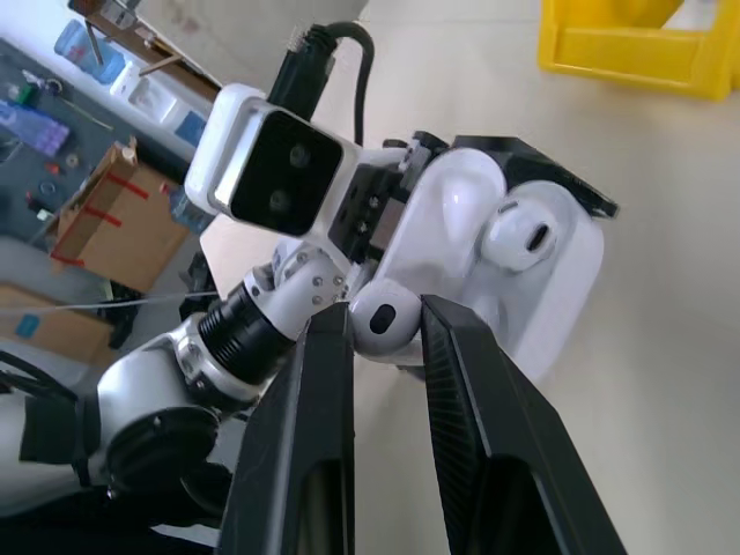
Are the camera and the spot at pixel (115, 475) separated by more than 0.1 metres? Yes or no? Answer: yes
I want to know how far the open white case at (509, 278) is from the camera. In meters, please. Answer: 0.126 metres
Depth reading at the spot at pixel (449, 177) in meters? Answer: 0.123 metres
The spot at pixel (248, 148) to the open white case at (509, 278), how far in meters? Answer: 0.097 metres
Please determine how far apart the spot at pixel (145, 416) and the spot at pixel (553, 256) are. In meters, please. Answer: 0.245 metres
What is the true 3D distance from the spot at pixel (424, 341) to the spot at pixel (115, 475) in meters? Answer: 0.255 metres
Camera distance of the spot at pixel (424, 341) in meters? Answer: 0.091 metres
What's farther from the viewpoint: the spot at pixel (248, 148) or the spot at pixel (145, 416)? Answer: the spot at pixel (145, 416)
